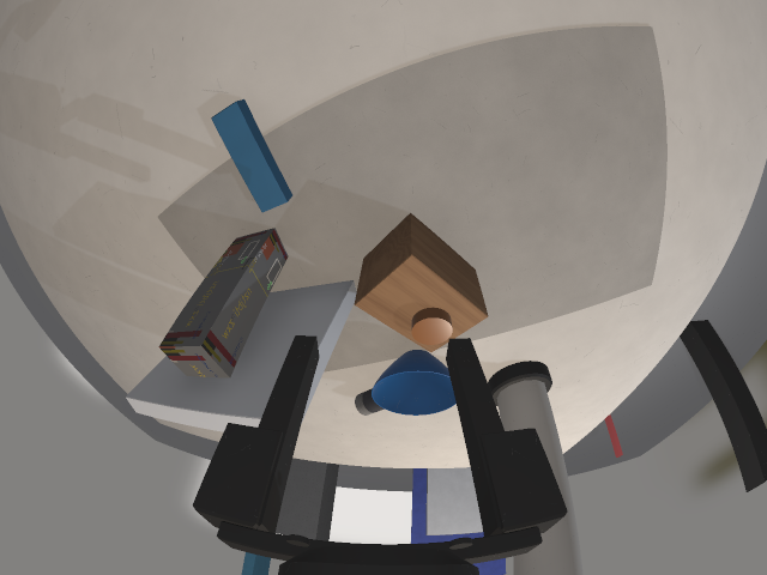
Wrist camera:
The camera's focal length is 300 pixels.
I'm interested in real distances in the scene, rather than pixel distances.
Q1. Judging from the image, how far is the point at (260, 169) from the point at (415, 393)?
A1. 29.4 cm.

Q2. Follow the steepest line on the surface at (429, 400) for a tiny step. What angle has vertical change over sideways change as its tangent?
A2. 61°.

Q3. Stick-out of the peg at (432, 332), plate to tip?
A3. 1.0 cm.

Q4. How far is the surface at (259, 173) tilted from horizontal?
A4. 0°.

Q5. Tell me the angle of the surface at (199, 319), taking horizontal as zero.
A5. 90°.

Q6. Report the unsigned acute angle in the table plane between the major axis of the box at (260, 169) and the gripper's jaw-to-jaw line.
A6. 70°.

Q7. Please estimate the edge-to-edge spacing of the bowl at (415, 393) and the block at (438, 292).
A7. 4.0 cm.

